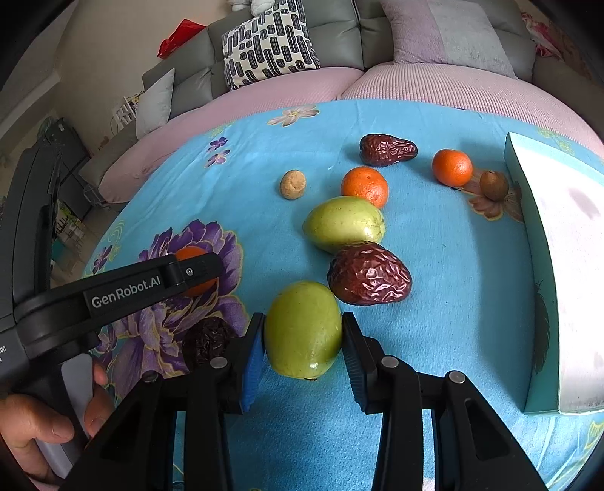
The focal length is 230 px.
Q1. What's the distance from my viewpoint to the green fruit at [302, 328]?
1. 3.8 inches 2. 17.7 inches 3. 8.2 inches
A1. 1. 3.8 inches

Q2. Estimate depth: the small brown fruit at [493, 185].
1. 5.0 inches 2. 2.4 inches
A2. 1. 5.0 inches

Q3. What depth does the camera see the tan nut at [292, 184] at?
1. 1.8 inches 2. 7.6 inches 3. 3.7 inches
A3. 2. 7.6 inches

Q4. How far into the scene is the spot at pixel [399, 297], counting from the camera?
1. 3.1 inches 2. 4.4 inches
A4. 2. 4.4 inches

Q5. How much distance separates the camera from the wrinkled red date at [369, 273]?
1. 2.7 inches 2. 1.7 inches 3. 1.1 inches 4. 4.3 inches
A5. 4. 4.3 inches

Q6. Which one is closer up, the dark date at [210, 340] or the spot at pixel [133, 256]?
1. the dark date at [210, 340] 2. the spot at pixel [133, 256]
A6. 1. the dark date at [210, 340]

